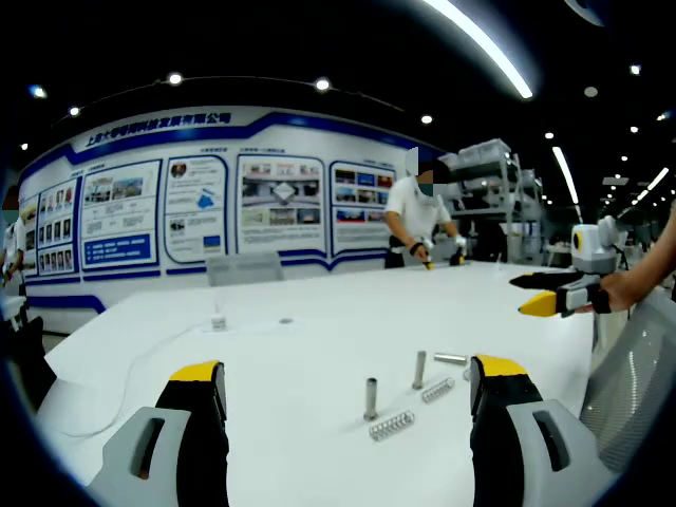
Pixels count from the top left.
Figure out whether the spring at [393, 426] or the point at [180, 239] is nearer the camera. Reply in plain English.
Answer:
The nearer one is the spring at [393, 426].
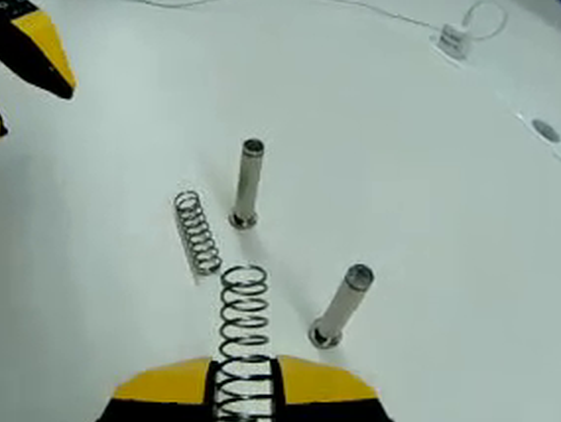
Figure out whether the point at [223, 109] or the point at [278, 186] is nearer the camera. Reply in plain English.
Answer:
The nearer one is the point at [278, 186].
